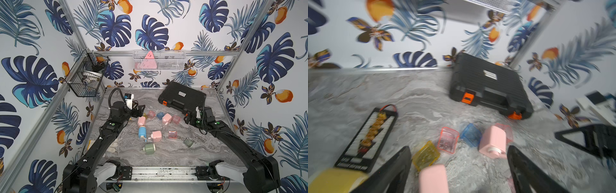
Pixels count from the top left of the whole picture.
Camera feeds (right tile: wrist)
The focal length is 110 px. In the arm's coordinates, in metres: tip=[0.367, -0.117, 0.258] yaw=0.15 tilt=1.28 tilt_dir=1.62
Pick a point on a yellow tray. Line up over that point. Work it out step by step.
Yellow tray: pixel (425, 155)
Going straight down, the gripper lands at: (434, 182)
Gap right in the image ~ -0.024 m
Gap up in the image ~ 0.063 m
Image right, in the arm's axes = (cos(yaw), sin(yaw)) = (cos(0.15), sin(0.15)) = (0.989, 0.149)
Image up, in the arm's axes = (-sin(yaw), cos(yaw)) = (-0.149, 0.989)
Move = gap right * image right + gap up * image up = -0.024 * (0.989, 0.149) + 0.063 * (-0.149, 0.989) = (-0.033, 0.059) m
Target = tip + move = (0.367, -0.117) + (-0.033, 0.059) = (0.334, -0.058) m
Length of the move = sqrt((-0.033)**2 + 0.059**2) = 0.068 m
Lined up already (within 0.02 m)? 0.068 >= 0.02, so no
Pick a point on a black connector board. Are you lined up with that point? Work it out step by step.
Black connector board: pixel (366, 140)
Going straight down, the gripper lands at: (434, 182)
Gap right in the image ~ -0.171 m
Gap up in the image ~ 0.077 m
Image right, in the arm's axes = (cos(yaw), sin(yaw)) = (cos(0.15), sin(0.15)) = (0.989, 0.149)
Image up, in the arm's axes = (-sin(yaw), cos(yaw)) = (-0.149, 0.989)
Move = gap right * image right + gap up * image up = -0.171 * (0.989, 0.149) + 0.077 * (-0.149, 0.989) = (-0.181, 0.051) m
Target = tip + move = (0.367, -0.117) + (-0.181, 0.051) = (0.186, -0.066) m
Length of the move = sqrt((-0.181)**2 + 0.051**2) = 0.188 m
Lined up (within 0.02 m)? 0.188 >= 0.02, so no
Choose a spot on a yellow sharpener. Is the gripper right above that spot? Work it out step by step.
Yellow sharpener: pixel (336, 180)
Going straight down, the gripper lands at: (434, 182)
Gap right in the image ~ -0.154 m
Gap up in the image ~ -0.002 m
Image right, in the arm's axes = (cos(yaw), sin(yaw)) = (cos(0.15), sin(0.15)) = (0.989, 0.149)
Image up, in the arm's axes = (-sin(yaw), cos(yaw)) = (-0.149, 0.989)
Move = gap right * image right + gap up * image up = -0.154 * (0.989, 0.149) + (-0.002) * (-0.149, 0.989) = (-0.152, -0.025) m
Target = tip + move = (0.367, -0.117) + (-0.152, -0.025) = (0.215, -0.142) m
Length of the move = sqrt((-0.152)**2 + (-0.025)**2) = 0.154 m
Lined up (within 0.02 m)? 0.154 >= 0.02, so no
